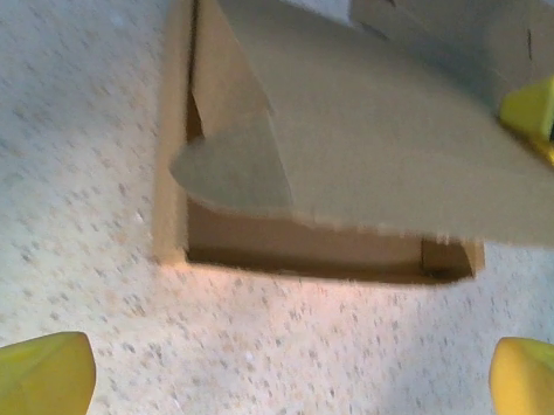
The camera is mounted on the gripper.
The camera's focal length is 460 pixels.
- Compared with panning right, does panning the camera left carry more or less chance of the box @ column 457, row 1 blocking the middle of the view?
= less
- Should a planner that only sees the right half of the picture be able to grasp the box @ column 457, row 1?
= yes
